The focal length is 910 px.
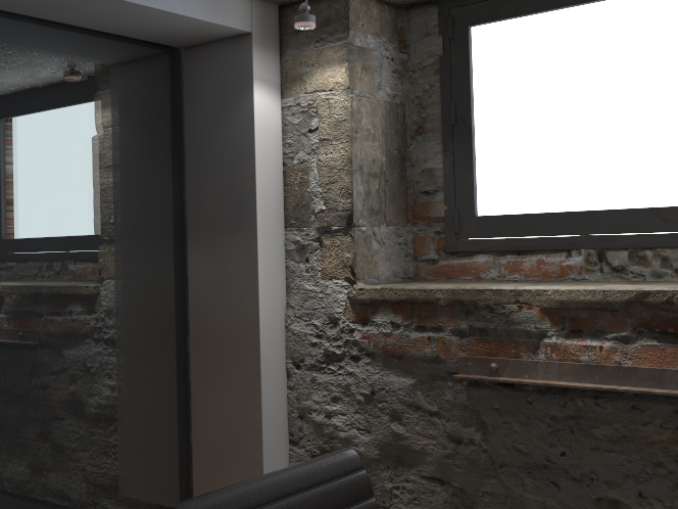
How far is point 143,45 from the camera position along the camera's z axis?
3.38 m

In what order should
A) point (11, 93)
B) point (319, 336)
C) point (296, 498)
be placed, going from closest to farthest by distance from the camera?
point (296, 498) → point (11, 93) → point (319, 336)

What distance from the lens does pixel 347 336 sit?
326 centimetres

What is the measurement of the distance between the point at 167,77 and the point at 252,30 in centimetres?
41

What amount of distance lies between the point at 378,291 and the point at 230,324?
0.61m

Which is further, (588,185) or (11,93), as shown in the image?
(588,185)

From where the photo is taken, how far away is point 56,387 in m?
3.04

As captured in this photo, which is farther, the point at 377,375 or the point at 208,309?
the point at 208,309

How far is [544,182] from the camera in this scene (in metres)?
3.24

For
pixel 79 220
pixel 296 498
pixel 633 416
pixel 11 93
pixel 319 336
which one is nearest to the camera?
pixel 296 498

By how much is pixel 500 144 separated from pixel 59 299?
167cm

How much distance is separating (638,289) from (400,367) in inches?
33.6

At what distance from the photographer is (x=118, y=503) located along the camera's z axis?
3254 millimetres

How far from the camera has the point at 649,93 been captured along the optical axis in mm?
3022

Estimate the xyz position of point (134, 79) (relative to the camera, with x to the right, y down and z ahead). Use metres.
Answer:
(-0.77, -0.66, 3.34)

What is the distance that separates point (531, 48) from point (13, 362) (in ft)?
6.84

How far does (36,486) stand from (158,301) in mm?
806

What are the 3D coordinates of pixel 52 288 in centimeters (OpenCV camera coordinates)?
(-97, 12, 303)

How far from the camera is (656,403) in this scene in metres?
2.63

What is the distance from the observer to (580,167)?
10.4 ft

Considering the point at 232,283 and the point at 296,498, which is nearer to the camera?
the point at 296,498

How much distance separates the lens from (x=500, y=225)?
10.9 feet

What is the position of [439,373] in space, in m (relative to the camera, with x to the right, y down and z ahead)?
(0.33, 0.39, 3.04)
